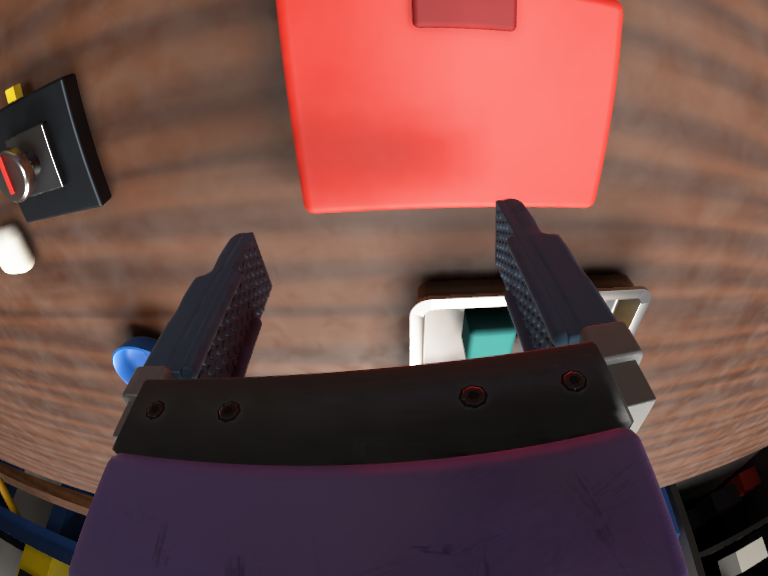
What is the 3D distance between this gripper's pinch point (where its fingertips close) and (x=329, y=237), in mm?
145

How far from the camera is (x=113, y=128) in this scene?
22.4 cm

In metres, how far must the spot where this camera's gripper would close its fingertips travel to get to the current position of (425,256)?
0.154

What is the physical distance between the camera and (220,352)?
0.111m

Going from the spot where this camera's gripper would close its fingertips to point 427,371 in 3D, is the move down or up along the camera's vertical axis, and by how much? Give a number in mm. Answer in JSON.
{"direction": "down", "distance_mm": 32}

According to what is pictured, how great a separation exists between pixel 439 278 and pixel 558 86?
182 mm

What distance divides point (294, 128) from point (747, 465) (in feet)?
10.874

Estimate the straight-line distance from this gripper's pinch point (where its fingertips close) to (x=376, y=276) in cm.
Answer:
16.2

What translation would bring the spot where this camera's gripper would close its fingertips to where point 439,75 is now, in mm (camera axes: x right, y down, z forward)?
(30, -87, 16)

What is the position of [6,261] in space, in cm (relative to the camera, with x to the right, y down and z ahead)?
(-38.5, -2.7, 26.1)

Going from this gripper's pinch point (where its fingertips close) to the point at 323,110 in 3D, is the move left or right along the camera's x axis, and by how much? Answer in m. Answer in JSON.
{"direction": "left", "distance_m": 0.027}

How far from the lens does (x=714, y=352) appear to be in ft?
1.301

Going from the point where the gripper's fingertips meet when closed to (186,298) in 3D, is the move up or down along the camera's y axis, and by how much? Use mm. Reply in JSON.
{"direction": "down", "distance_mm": 21}

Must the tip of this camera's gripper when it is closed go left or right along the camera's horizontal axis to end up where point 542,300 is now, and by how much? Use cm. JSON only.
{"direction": "right", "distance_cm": 4.3}

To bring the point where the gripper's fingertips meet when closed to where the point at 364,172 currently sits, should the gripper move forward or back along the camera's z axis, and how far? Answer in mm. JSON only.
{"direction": "forward", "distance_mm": 50}

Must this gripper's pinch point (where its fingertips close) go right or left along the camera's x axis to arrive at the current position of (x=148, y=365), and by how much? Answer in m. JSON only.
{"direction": "left", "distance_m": 0.061}

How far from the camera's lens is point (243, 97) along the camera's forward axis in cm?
22.1

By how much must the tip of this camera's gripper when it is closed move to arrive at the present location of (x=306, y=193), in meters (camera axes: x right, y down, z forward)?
(-0.040, -0.036, 0.058)

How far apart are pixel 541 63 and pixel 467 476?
192 mm

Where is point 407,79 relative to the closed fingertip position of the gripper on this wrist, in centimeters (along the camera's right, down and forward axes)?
(1.5, -8.5, 1.8)
